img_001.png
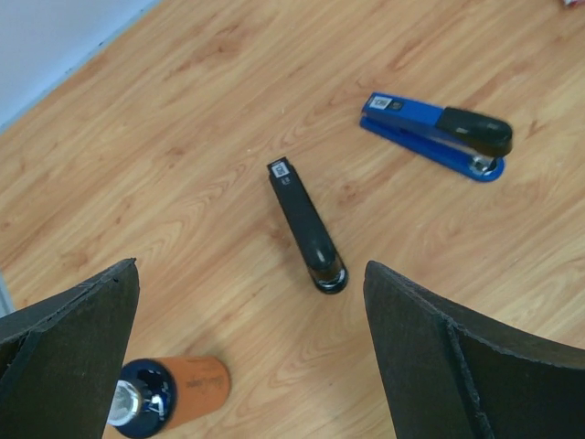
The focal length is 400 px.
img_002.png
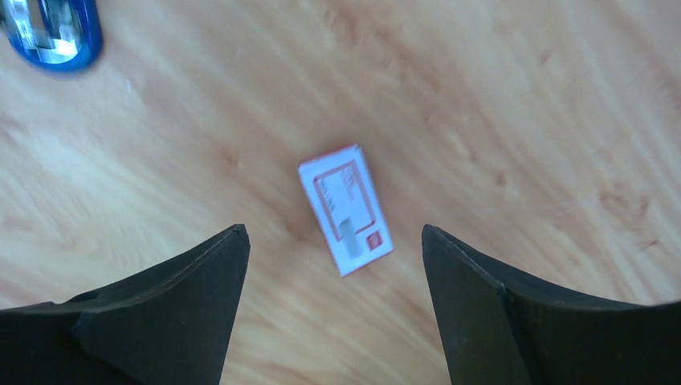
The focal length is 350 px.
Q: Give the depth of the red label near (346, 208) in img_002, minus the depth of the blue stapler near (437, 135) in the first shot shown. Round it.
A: -17 centimetres
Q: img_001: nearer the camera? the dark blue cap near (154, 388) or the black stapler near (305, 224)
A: the dark blue cap
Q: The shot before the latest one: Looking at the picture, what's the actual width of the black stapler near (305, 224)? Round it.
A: 3 centimetres
